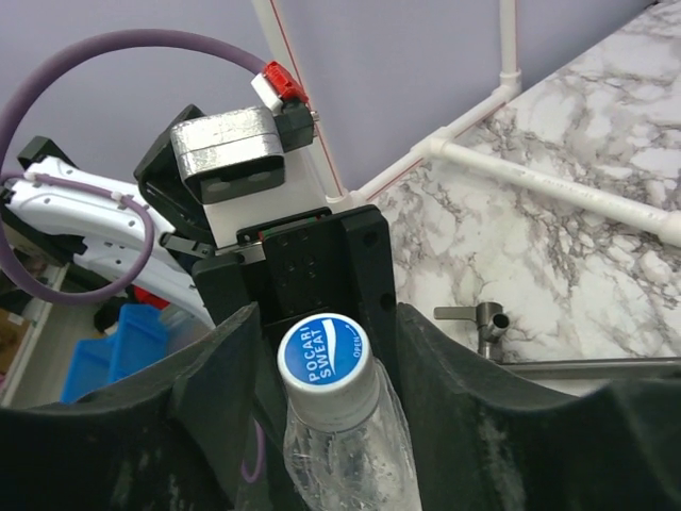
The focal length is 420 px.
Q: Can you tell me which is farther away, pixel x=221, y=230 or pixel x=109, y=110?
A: pixel x=109, y=110
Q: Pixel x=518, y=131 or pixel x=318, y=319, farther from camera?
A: pixel x=518, y=131
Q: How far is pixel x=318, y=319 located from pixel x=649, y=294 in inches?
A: 16.4
